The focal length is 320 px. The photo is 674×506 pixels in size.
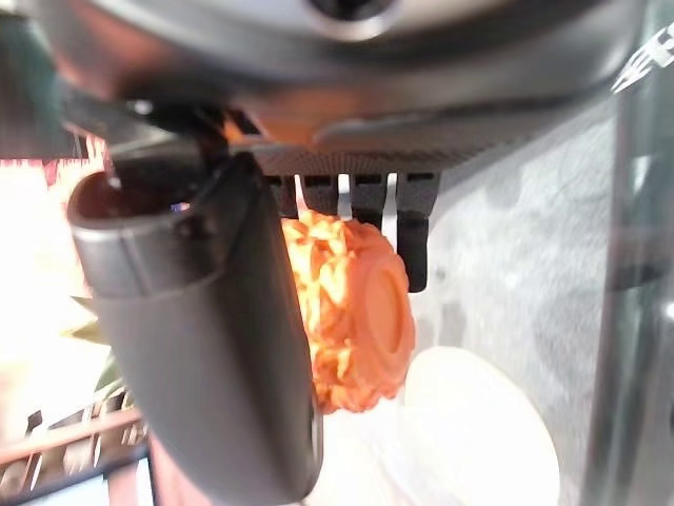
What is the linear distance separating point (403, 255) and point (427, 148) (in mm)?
79

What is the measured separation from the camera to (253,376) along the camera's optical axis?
0.231 feet

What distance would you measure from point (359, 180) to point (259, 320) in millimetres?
75

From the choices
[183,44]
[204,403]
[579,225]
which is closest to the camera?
[183,44]

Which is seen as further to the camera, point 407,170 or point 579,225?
point 579,225

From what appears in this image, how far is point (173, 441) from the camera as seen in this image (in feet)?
0.238

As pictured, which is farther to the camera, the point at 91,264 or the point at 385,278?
the point at 385,278

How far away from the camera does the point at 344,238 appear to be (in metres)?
0.108

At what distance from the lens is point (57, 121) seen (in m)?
0.097

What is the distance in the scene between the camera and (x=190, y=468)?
77 millimetres

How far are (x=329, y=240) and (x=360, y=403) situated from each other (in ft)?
0.175

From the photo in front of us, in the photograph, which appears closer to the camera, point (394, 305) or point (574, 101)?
point (574, 101)

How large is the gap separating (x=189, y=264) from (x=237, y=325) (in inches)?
0.65

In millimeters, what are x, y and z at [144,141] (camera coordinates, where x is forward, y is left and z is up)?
(54, 32, 21)

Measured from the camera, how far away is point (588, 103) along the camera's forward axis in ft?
0.177

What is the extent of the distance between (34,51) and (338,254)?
103 millimetres

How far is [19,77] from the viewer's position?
94 millimetres

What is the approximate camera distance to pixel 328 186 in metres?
0.128

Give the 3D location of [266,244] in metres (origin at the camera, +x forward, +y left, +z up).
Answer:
(0.067, 0.014, 0.004)

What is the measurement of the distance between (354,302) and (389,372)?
0.096 feet

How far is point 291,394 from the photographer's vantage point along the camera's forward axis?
8.0cm

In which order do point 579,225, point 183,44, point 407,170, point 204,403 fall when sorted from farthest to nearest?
1. point 579,225
2. point 407,170
3. point 204,403
4. point 183,44

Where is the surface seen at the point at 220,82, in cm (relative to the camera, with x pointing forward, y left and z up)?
(4.8, 1.7, 2.7)
